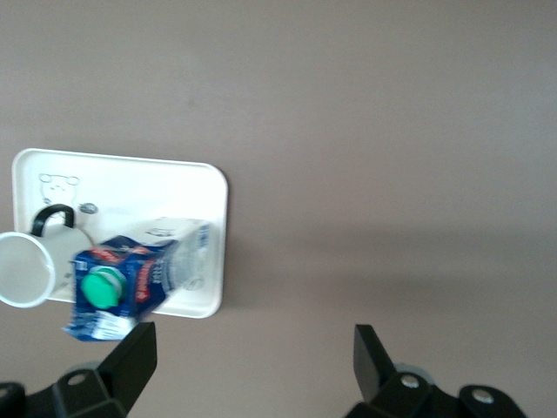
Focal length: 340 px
line length the milk at (123, 282) to point (19, 87): 14.5 in.
line length point (380, 111) to point (535, 23): 8.0 in.
line length point (420, 350) to point (468, 396): 16.5 in.
line length point (263, 393) to point (448, 380): 10.4 in.
the milk at (123, 282) camera range: 11.1 in.
point (19, 87) depth estimate: 18.1 in.
point (263, 393) z distance from camera: 19.5 in.
depth order point (535, 23) vs point (448, 380) - farther: Point (448, 380).
